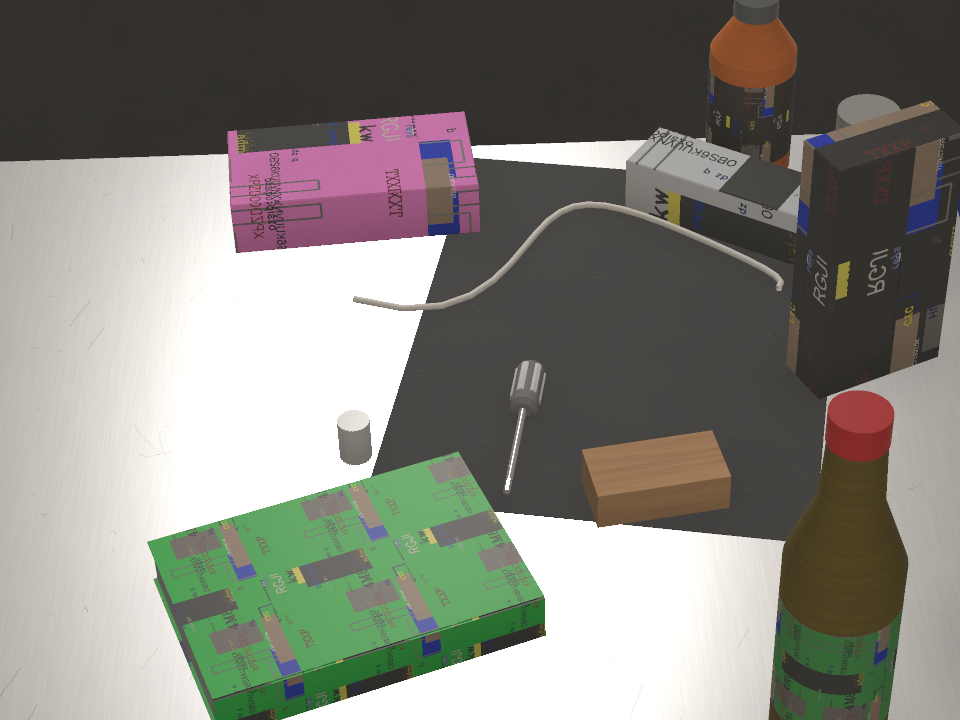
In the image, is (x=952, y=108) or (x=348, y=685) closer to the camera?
(x=348, y=685)

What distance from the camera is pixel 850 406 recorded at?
3.313 ft

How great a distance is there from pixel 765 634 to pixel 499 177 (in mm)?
464

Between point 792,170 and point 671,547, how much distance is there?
33.2 cm

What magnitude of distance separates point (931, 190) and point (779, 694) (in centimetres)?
34.7

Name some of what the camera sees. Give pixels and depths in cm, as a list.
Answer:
- screwdriver (524, 405): 134.9 cm
- cap (354, 437): 131.8 cm

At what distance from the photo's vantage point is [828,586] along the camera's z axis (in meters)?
1.04

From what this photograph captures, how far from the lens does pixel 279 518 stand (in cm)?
125.4

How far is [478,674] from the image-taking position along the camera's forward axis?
47.24 inches

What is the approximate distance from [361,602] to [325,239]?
0.37 metres

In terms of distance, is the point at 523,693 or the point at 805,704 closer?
the point at 805,704

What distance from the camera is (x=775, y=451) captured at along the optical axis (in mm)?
1331

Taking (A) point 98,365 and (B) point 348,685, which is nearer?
(B) point 348,685

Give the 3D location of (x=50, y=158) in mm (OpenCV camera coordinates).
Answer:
(-384, -180, 1985)

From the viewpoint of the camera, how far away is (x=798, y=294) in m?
1.35

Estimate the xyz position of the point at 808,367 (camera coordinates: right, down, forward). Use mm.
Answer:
(202, 5, 1365)

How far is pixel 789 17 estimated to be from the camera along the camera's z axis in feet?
6.26

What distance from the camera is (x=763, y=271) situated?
4.806 feet
